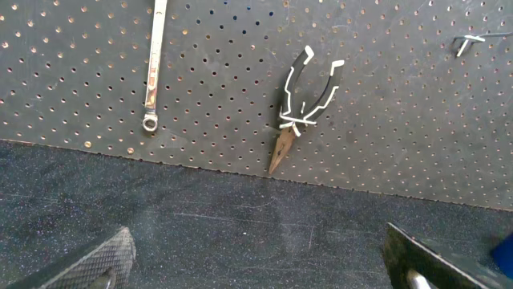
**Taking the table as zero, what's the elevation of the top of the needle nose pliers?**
6.5 inches

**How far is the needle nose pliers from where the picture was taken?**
12.5 inches

